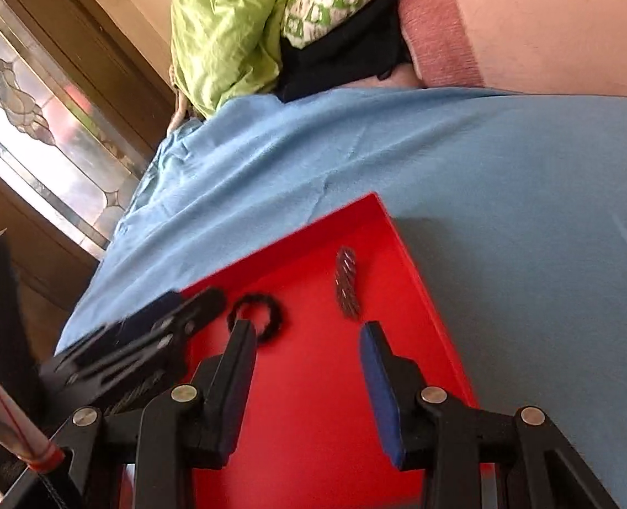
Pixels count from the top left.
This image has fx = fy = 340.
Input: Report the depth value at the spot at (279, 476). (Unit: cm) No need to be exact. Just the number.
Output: 21
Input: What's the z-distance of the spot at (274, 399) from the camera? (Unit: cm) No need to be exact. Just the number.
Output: 25
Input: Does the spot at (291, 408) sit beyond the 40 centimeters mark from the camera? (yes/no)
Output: no
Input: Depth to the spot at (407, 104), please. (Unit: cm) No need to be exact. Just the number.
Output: 39
